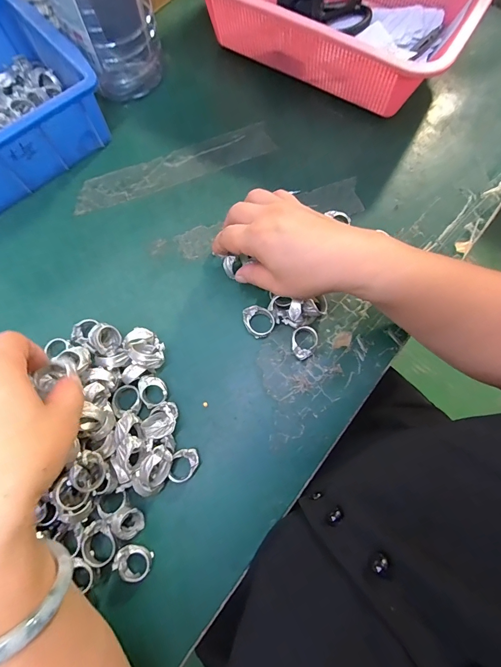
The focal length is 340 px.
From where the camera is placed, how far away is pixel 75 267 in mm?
341

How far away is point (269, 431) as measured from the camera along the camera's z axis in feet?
0.981

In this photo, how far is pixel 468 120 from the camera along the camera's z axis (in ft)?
1.326

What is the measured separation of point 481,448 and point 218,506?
0.654ft

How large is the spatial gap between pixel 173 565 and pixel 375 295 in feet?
0.863

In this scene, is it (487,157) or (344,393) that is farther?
(487,157)

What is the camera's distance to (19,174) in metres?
0.346

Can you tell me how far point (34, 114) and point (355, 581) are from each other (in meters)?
0.441

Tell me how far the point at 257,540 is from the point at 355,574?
0.123 m

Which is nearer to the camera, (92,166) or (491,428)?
(491,428)

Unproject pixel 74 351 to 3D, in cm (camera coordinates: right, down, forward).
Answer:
(-14.6, 1.5, 28.1)

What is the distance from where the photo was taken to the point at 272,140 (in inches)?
15.27

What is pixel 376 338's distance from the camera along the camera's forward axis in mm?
325

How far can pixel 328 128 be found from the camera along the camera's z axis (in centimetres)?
39.2

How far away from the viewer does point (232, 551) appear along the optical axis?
0.272m

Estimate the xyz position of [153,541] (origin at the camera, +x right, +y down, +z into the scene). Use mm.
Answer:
(-78, 168, 273)

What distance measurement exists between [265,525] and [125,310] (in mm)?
229

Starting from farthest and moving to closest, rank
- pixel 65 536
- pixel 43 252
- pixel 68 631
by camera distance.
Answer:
pixel 43 252 > pixel 65 536 > pixel 68 631

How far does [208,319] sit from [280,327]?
70 millimetres

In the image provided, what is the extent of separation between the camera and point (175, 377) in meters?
0.311

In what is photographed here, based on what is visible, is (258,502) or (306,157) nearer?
(258,502)

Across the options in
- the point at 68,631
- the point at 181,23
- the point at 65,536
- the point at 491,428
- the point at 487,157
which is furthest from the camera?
the point at 181,23

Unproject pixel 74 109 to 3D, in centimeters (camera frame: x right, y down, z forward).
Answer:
(-17.3, -22.1, 33.3)
